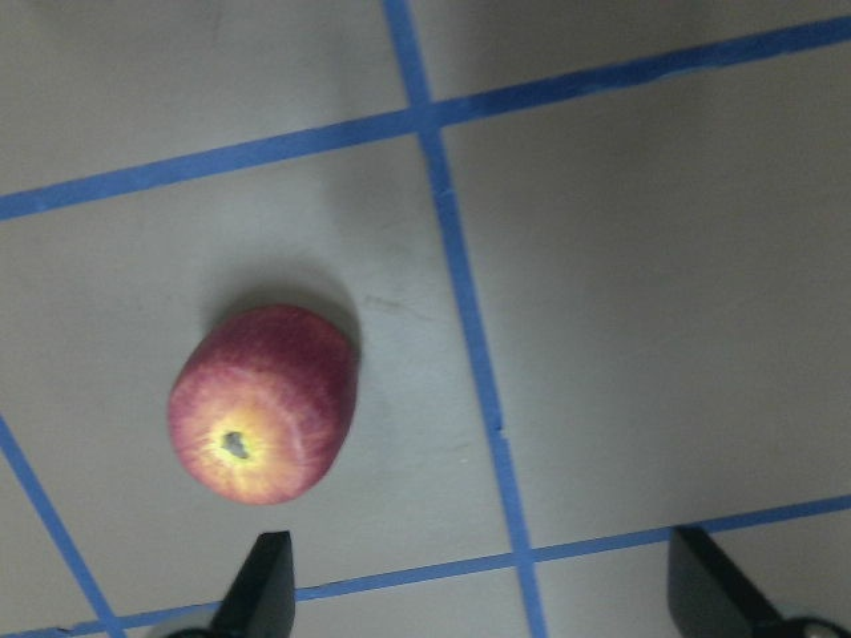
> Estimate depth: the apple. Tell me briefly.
It's roughly 23.1 cm from the lens.
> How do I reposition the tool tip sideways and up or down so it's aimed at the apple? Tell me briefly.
Slide 7.6 cm left and 2.0 cm up.
